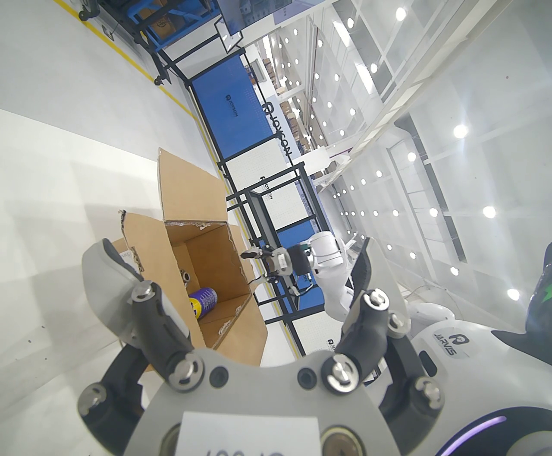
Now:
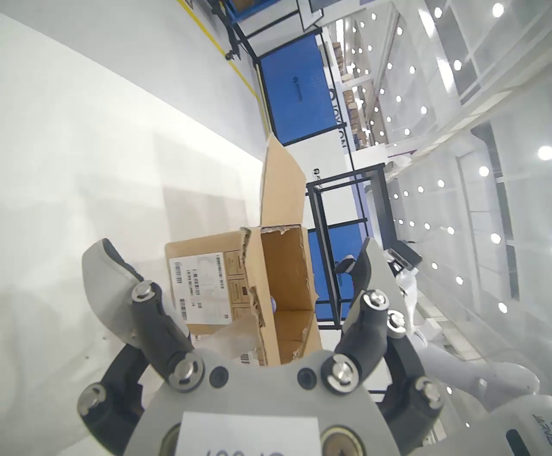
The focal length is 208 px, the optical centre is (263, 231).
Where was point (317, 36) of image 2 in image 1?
[241, 56]
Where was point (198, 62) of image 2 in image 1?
[129, 90]
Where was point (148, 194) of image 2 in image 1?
[69, 211]
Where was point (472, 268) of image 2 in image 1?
[420, 242]
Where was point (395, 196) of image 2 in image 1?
[343, 191]
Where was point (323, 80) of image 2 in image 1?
[253, 95]
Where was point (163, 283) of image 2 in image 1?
hidden
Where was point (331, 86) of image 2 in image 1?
[265, 100]
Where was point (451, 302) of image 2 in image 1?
[410, 277]
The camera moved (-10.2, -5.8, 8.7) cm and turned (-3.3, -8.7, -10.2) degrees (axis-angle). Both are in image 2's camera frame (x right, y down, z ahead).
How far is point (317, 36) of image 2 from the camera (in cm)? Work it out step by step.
In image 1: (241, 56)
Lens distortion: too large to triangulate
Depth ≈ 293.9 cm
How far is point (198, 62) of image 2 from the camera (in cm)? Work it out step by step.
In image 1: (129, 90)
Lens distortion: too large to triangulate
Depth ≈ 172.6 cm
